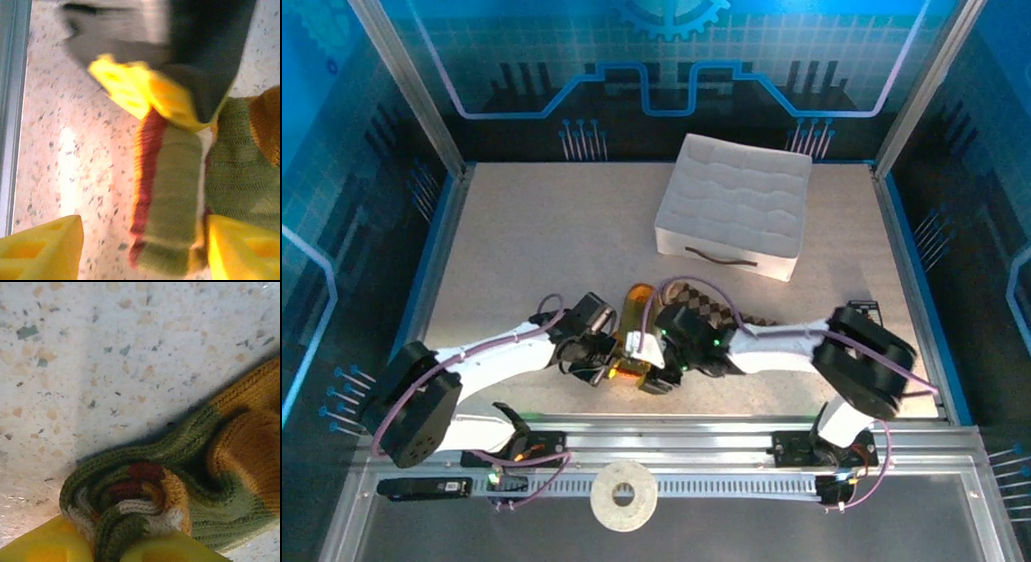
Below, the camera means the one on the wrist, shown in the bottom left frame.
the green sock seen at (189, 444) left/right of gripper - Right.
